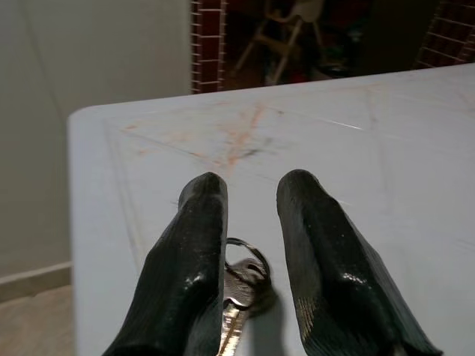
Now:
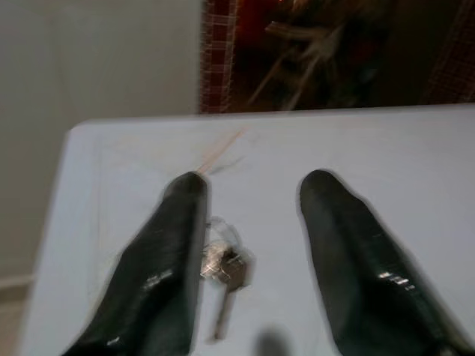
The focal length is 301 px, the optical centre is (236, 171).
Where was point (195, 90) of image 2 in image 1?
[186, 60]
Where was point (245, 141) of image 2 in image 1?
[268, 119]
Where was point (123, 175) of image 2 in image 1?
[144, 169]
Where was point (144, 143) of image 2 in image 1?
[158, 128]
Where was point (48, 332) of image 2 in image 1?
out of view
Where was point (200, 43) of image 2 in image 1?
[190, 7]
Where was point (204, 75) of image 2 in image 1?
[196, 43]
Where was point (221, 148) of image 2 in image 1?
[244, 129]
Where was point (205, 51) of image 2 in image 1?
[196, 16]
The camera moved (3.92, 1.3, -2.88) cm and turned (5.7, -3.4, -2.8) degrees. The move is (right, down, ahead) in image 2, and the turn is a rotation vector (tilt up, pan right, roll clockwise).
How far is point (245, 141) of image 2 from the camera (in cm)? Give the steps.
In image 1: (268, 119)
Lens distortion: small
With the camera's turn undone = (268, 119) rotated by (-5.7, 3.4, 2.8) degrees = (287, 151)
Parallax in x = 287 - 245 = 42 px
Pixels from centre = 287 - 236 = 51 px
Depth = (focal length × move right - pixels from centre × move ahead) / parallax = (301 × 3.92 - 51 × (-2.88)) / 42 = (1179.92 - (-146.88)) / 42 = 1326.8 / 42 = 31.6 cm
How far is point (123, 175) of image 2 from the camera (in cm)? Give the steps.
In image 1: (144, 169)
Lens distortion: small
With the camera's turn undone = (144, 169) rotated by (-5.7, 3.4, 2.8) degrees = (162, 195)
Parallax in x = 162 - 123 = 39 px
Pixels from centre = 162 - 236 = -74 px
Depth = (focal length × move right - pixels from centre × move ahead) / parallax = (301 × 3.92 - (-74) × (-2.88)) / 39 = (1179.92 - 213.12) / 39 = 966.8 / 39 = 24.8 cm
